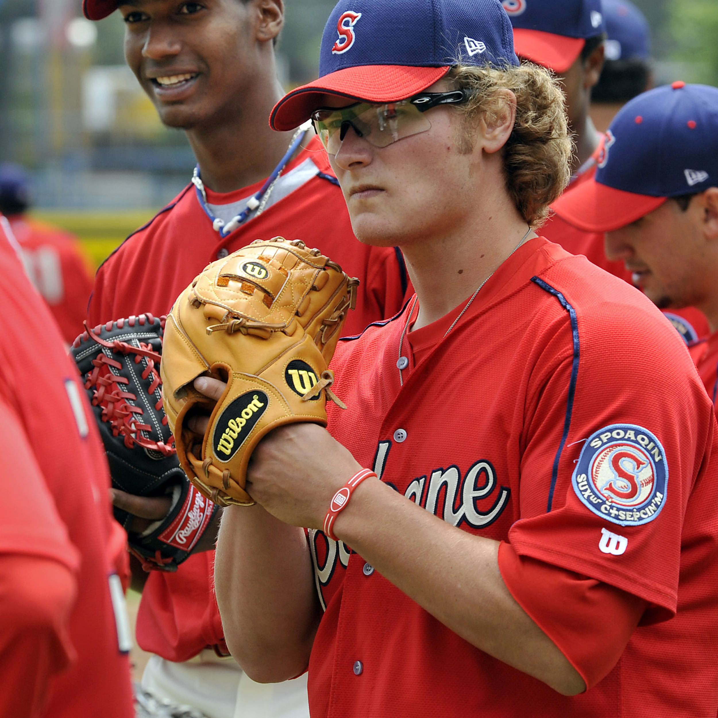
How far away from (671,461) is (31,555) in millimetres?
1254

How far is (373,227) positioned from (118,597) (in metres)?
1.24

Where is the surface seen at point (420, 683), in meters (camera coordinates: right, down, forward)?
(0.11, 0.56, 3.46)

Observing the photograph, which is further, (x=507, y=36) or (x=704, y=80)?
(x=704, y=80)

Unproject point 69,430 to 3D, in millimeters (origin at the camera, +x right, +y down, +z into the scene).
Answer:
(-374, 92, 2580)

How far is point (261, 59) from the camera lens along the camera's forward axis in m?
6.20

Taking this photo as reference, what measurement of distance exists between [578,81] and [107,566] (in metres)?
5.38

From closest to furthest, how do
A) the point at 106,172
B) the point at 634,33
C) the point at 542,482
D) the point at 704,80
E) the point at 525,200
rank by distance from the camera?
the point at 542,482 → the point at 525,200 → the point at 634,33 → the point at 106,172 → the point at 704,80

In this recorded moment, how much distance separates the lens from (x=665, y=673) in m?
3.50

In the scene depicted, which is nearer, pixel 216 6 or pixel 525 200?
pixel 525 200

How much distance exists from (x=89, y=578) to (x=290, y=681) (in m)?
3.27

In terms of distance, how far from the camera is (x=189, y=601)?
590 centimetres

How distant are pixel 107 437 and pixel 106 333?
26 cm

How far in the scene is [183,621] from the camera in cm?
581

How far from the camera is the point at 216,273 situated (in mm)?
3895

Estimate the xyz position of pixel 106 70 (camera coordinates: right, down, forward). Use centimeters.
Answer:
(-597, -681, 4725)

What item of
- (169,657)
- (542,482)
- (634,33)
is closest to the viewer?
(542,482)

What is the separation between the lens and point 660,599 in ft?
10.3

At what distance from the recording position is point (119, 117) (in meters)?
42.8

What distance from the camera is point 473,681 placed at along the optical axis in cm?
342

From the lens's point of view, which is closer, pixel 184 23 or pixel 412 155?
pixel 412 155

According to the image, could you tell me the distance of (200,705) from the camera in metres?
6.14

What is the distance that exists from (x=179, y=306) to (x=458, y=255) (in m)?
0.55
